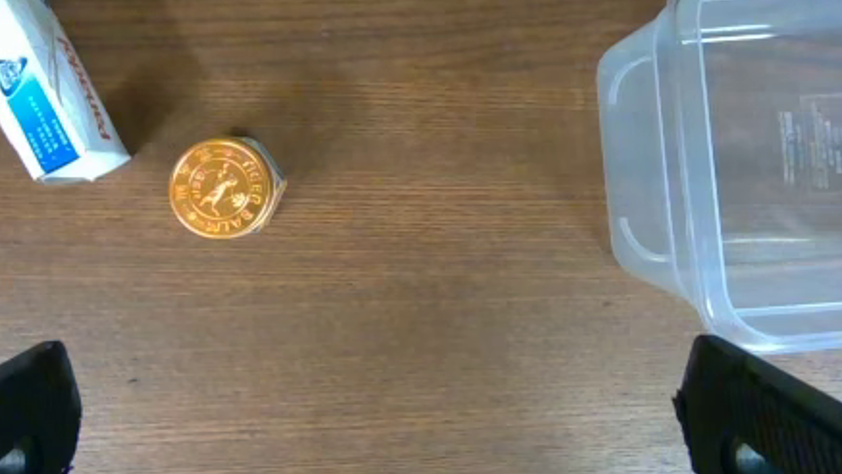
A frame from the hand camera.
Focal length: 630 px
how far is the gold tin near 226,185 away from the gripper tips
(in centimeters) 16
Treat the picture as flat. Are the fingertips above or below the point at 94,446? above
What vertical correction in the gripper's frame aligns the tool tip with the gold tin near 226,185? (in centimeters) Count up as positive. -4
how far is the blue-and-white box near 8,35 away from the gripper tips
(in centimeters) 22
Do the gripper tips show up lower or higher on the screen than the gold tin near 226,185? lower
